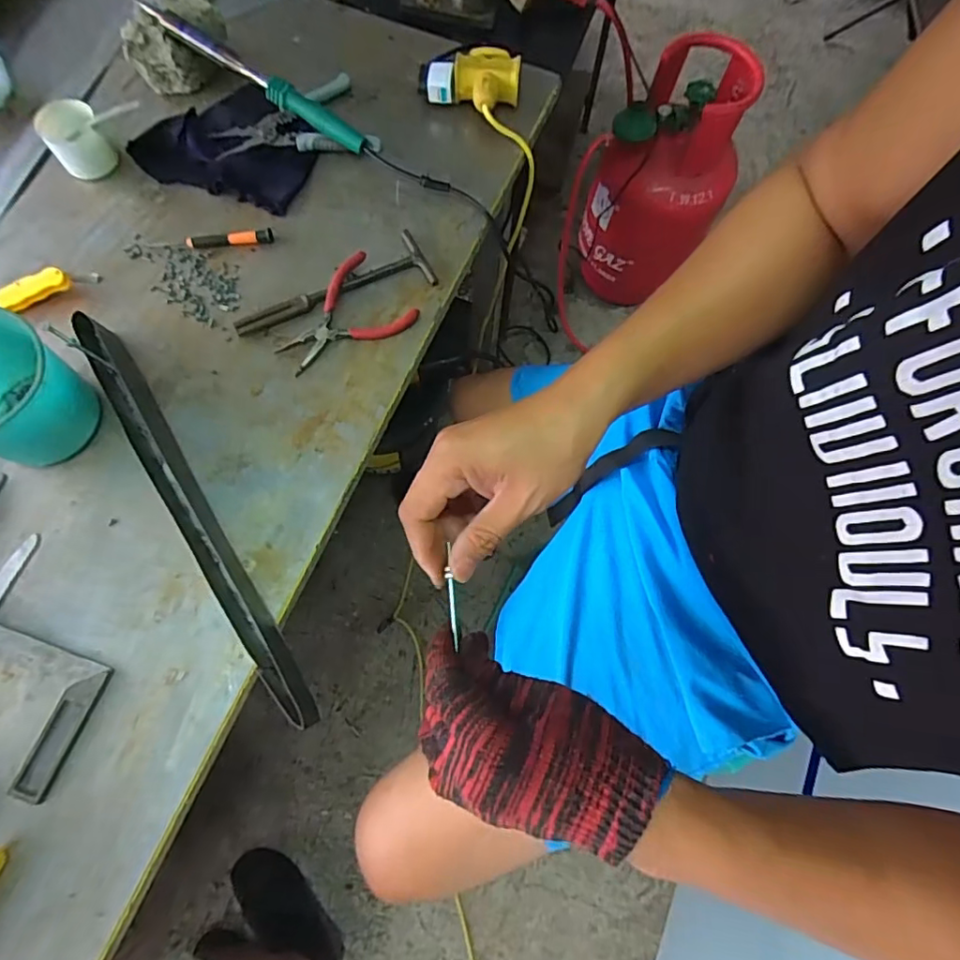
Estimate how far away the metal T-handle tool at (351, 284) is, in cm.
61.9
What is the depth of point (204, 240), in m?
0.636
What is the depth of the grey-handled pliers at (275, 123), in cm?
68.7
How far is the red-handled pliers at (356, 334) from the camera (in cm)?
60.4
